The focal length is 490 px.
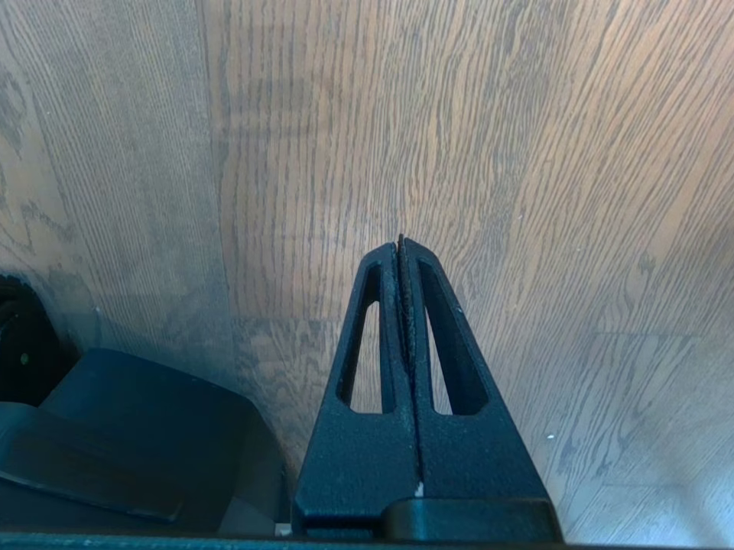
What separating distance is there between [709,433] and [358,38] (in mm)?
652

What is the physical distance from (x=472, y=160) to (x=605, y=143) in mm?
107

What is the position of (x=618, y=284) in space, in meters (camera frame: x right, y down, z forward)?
(0.247, 0.009, 0.485)

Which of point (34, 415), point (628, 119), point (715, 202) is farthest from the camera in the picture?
point (715, 202)

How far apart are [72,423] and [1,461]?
0.159 feet

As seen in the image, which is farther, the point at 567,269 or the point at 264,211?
the point at 567,269

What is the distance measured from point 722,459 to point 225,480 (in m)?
0.668

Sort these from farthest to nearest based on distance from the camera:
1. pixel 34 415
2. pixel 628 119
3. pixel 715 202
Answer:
1. pixel 715 202
2. pixel 628 119
3. pixel 34 415

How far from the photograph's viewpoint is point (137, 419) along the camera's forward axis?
1.284 feet

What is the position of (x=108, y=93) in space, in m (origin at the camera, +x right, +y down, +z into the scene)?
(-0.194, -0.136, 0.359)

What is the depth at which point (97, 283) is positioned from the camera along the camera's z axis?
0.462 meters

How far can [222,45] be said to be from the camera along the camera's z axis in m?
0.342

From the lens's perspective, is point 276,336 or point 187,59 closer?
point 187,59

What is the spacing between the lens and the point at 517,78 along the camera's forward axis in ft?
1.194

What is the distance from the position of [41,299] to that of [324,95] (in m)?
0.346

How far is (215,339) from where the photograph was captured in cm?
51.0

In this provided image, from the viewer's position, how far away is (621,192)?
16.69 inches

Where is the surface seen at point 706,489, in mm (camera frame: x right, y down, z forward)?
(496, 314, 717)

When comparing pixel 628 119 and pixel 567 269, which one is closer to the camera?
pixel 628 119

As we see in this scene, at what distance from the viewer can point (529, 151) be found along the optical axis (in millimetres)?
399

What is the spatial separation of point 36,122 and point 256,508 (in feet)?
1.224

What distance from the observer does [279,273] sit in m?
0.461

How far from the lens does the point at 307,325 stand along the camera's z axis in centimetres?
50.2
